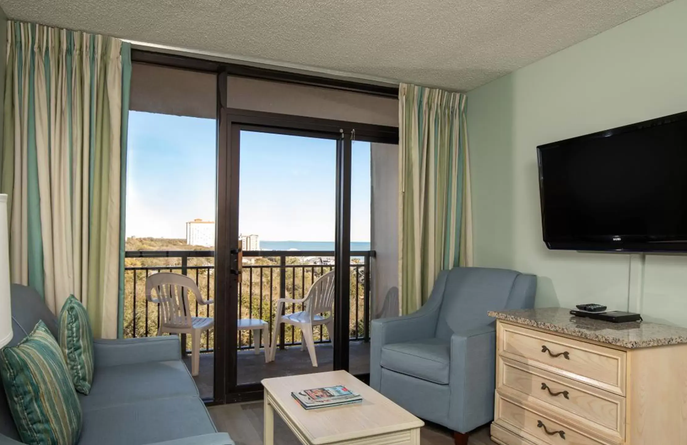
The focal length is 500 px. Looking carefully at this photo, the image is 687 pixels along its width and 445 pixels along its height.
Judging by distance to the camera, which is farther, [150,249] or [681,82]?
[150,249]

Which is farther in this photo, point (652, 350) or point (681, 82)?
point (681, 82)

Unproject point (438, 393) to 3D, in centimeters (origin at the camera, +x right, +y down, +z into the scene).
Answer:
(56, 101, 293)

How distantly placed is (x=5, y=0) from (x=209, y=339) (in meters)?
2.99

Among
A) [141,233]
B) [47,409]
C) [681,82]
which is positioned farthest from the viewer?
[141,233]

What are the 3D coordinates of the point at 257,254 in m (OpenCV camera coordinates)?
(-0.66, 0.25, 3.79)

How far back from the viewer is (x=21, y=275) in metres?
2.82

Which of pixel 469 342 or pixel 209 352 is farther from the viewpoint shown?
pixel 209 352

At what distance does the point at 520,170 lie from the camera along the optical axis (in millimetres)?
3624

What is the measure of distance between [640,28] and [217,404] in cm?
348

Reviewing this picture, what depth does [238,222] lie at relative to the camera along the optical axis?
140 inches

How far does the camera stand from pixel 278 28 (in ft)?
9.82

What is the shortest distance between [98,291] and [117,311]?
170 millimetres

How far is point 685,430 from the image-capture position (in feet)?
7.49

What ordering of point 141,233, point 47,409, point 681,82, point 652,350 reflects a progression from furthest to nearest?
point 141,233, point 681,82, point 652,350, point 47,409

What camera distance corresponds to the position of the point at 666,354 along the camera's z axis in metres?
2.23

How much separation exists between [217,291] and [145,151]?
156 cm

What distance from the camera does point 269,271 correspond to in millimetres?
4040

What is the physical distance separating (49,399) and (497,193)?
127 inches

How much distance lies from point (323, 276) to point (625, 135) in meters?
2.21

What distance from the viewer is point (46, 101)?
2.94 m

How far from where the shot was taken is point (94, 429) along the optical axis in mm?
1828

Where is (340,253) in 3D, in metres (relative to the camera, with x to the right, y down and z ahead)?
(-0.03, 0.24, 3.88)
